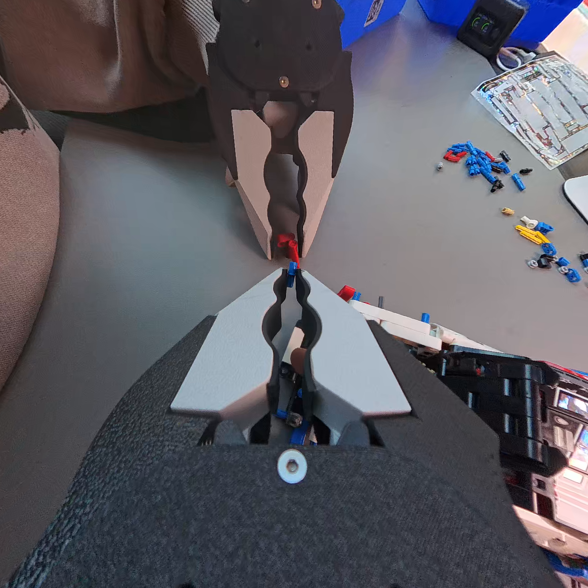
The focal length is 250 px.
distance the surface at column 152, row 242 and the surface at column 201, row 355
Give it in centimetres. Number only. -> 15.5
Any idea how far the surface at column 5, row 222 is from the surface at column 23, row 43 (centimetres)? Number only. -> 15.5
what depth is the surface at column 152, row 242 at
Give it in centimetres. Number only. -> 19.6
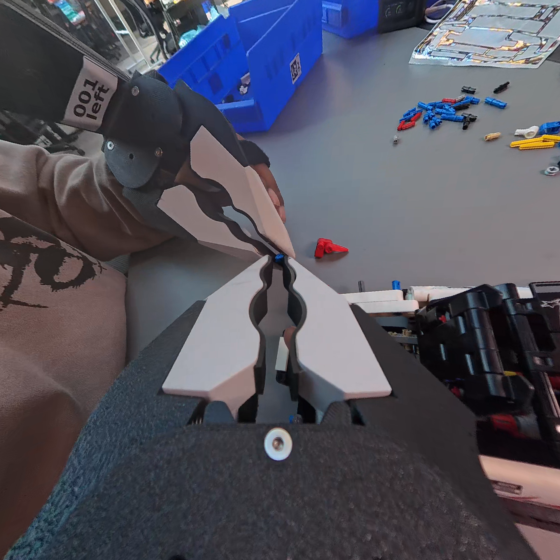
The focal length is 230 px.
distance the surface at column 238, row 343 and the surface at column 333, row 11
Give it in centimetres. Number only. -> 66.1
Any idea how far the surface at column 436, row 382 is from the surface at column 206, row 366 (centimetres)? Number only. -> 6.6
what depth is the surface at column 518, row 161 at
Give it in centimetres. Number only. -> 22.1
